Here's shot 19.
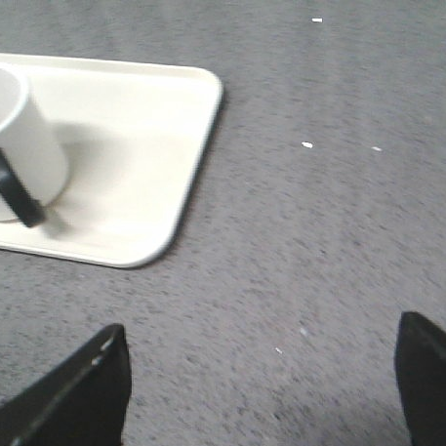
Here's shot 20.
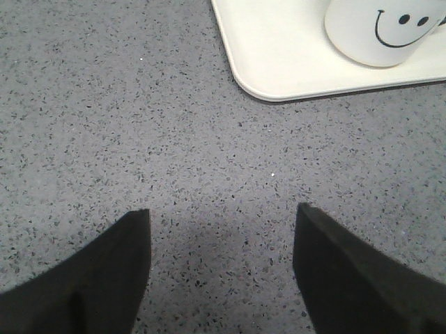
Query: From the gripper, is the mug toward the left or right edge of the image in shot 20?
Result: right
